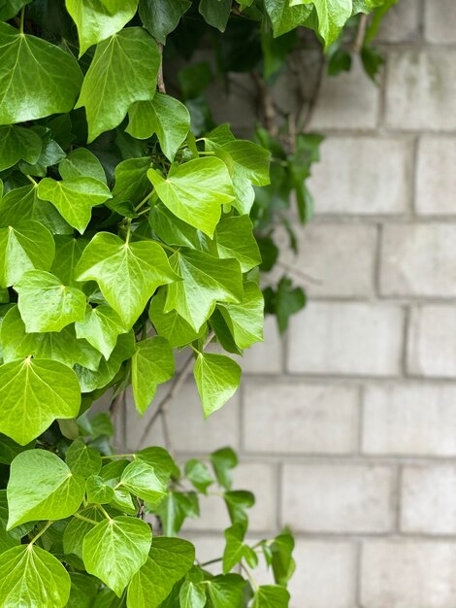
the white painted brick at x=337, y=498-the large green leaf at x=118, y=79 closer to camera	the large green leaf
length (the large green leaf at x=118, y=79)	0.13 metres
the brick at x=188, y=423 real-world length	0.20 metres
